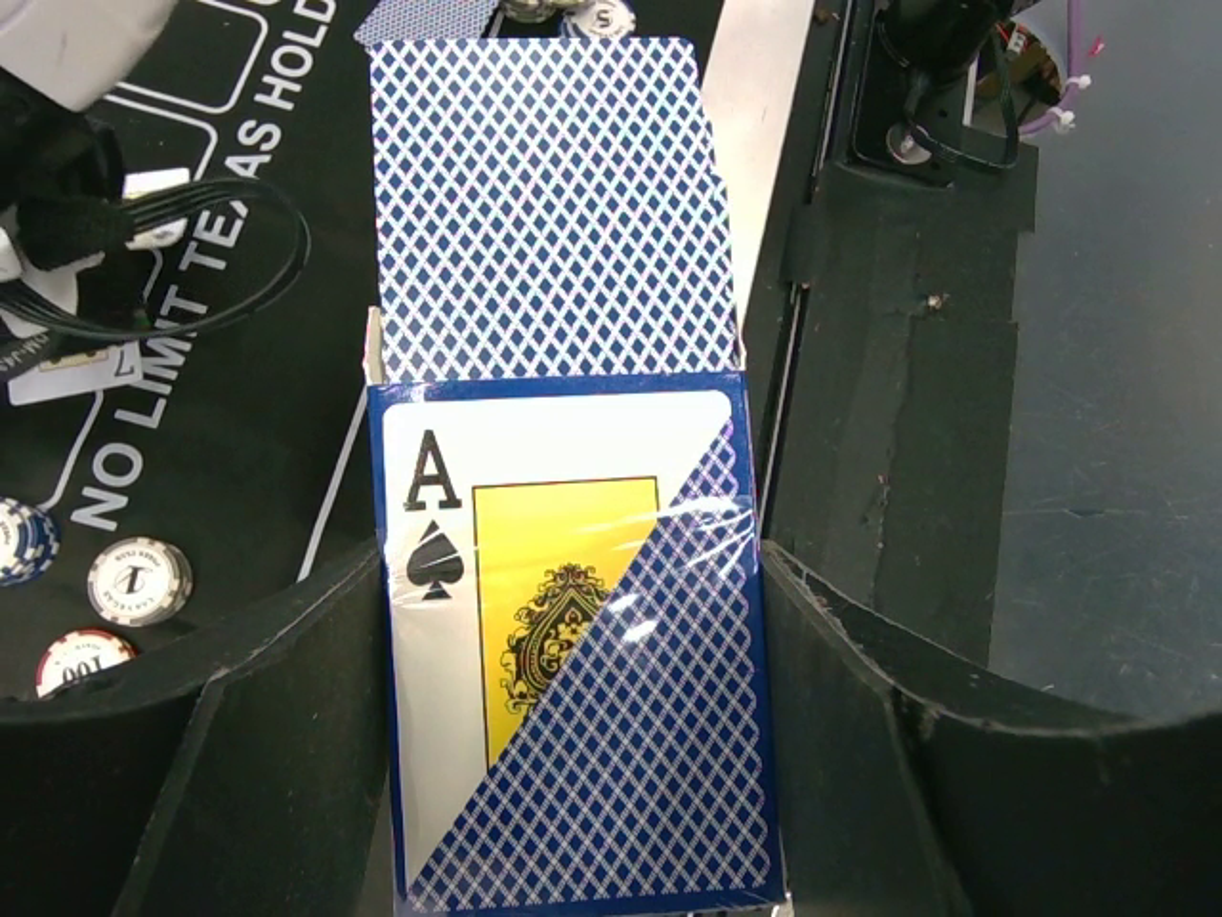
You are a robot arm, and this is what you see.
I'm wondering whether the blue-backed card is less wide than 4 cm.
no
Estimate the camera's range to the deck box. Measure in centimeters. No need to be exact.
about 12 cm
